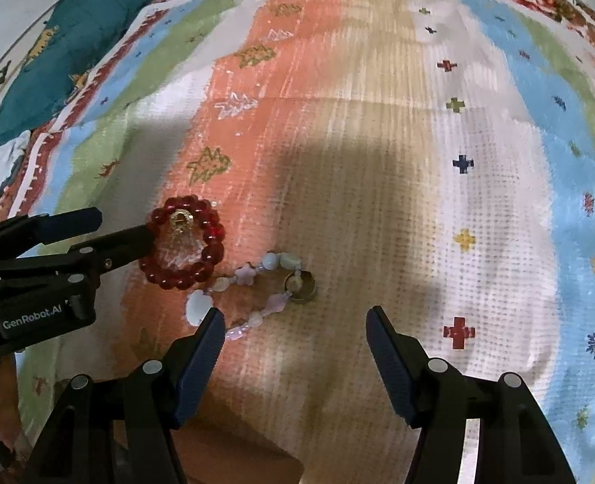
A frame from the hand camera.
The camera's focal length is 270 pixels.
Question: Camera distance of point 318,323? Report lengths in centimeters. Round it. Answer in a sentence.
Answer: From the viewpoint of this photo, point 318,323 is 15 centimeters away.

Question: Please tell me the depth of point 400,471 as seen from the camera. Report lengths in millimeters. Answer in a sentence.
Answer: The z-distance from the camera to point 400,471 is 102 millimeters.

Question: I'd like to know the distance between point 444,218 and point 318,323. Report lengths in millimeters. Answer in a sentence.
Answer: The 3D distance between point 444,218 and point 318,323 comes to 103 millimeters.

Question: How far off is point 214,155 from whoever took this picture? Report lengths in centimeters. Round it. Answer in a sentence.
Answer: Looking through the camera, point 214,155 is about 20 centimeters away.

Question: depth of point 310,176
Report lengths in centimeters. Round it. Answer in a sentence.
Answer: Point 310,176 sits 18 centimeters from the camera.

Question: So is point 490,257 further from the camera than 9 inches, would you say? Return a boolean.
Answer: false

